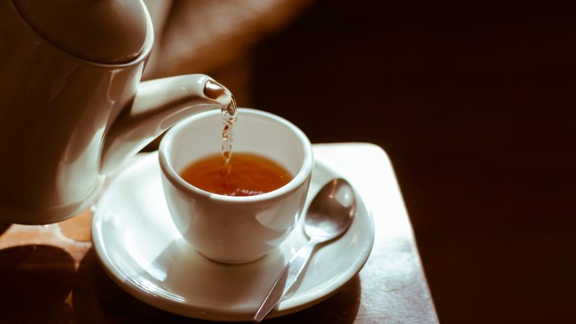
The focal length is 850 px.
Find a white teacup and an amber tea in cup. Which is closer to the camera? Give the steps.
White teacup: pixel (235, 213), depth ≈ 42.7 cm
Amber tea in cup: pixel (236, 174), depth ≈ 50.1 cm
Comparison: 42.7 < 50.1
Closer to the camera: white teacup
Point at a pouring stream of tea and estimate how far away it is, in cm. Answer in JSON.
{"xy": [228, 134], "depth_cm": 48.9}
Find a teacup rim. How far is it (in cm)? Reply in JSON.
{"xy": [235, 199], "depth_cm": 42.5}
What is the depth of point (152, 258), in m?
0.458
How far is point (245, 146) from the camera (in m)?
0.512
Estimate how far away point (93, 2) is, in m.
0.391
